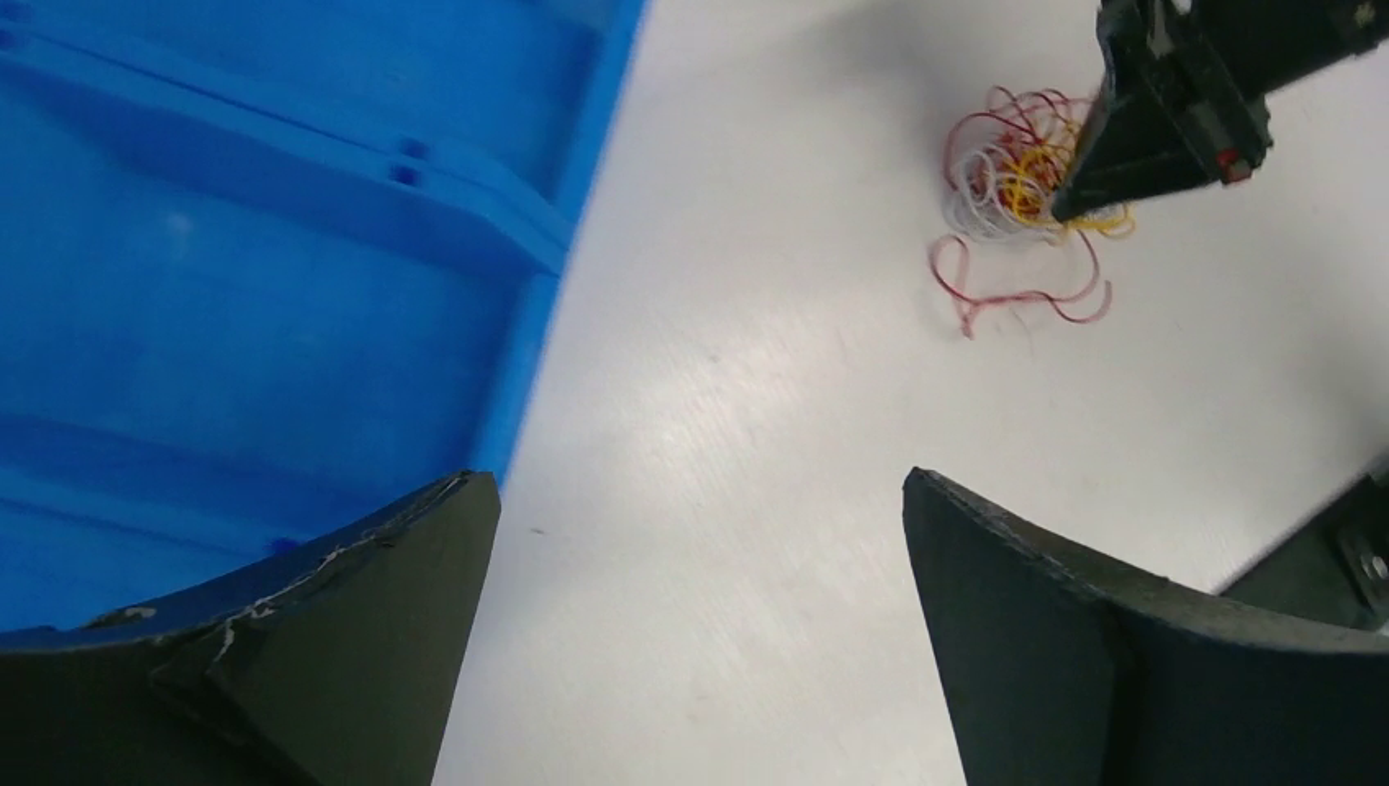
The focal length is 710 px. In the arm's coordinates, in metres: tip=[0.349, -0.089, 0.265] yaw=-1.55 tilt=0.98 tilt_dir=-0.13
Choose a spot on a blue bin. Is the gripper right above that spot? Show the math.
Blue bin: pixel (297, 167)
Going straight down, the gripper lands at: (602, 470)
Offset right in the image ≈ -0.125 m
Offset up in the image ≈ 0.115 m
Image right, in the arm's axes = (cos(yaw), sin(yaw)) = (cos(-1.55), sin(-1.55)) = (0.021, -1.000)
Image up, in the arm's axes = (-sin(yaw), cos(yaw)) = (1.000, 0.021)
Move = offset right × image right + offset up × image up = -0.125 × (0.021, -1.000) + 0.115 × (1.000, 0.021) = (0.112, 0.127) m
Goal = tip + move = (0.349, -0.089) + (0.112, 0.127) = (0.461, 0.038) m
Distance to move = √(0.112² + 0.127²) = 0.169 m
Lined up (within 0.02 m)? 0.169 ≥ 0.02, so no
